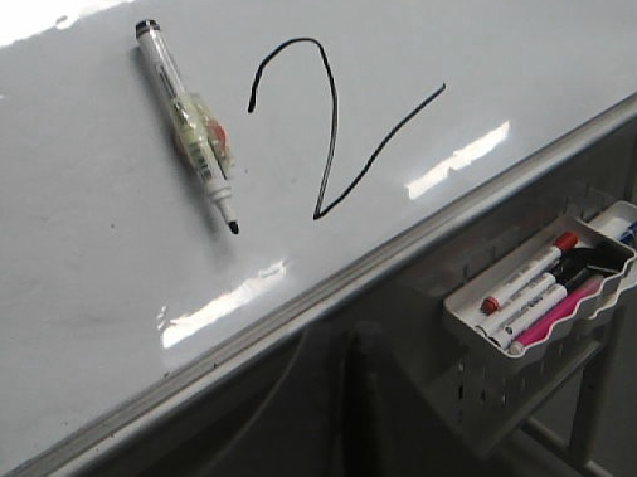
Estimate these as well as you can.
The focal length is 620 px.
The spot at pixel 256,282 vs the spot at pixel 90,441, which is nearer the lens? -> the spot at pixel 90,441
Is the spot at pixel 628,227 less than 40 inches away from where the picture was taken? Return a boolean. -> true
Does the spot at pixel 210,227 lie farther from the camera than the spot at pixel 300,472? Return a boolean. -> true
